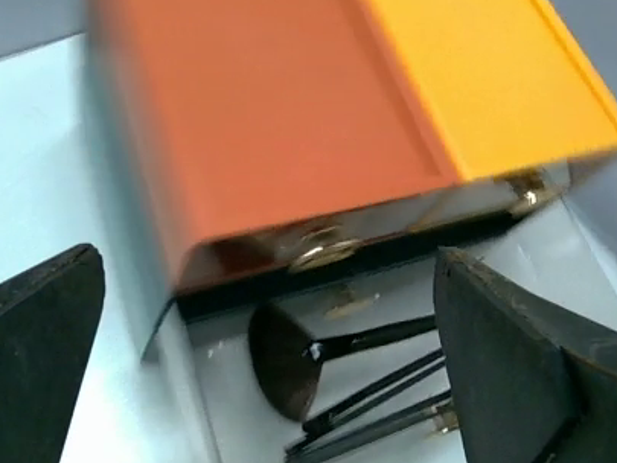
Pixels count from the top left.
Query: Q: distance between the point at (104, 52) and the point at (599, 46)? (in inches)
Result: ~20.8 inches
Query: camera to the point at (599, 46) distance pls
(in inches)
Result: ~25.4 inches
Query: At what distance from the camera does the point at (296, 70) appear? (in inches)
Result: ~13.7 inches
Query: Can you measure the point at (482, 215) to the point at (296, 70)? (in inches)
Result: ~7.4 inches
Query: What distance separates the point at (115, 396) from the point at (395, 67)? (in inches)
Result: ~12.4 inches
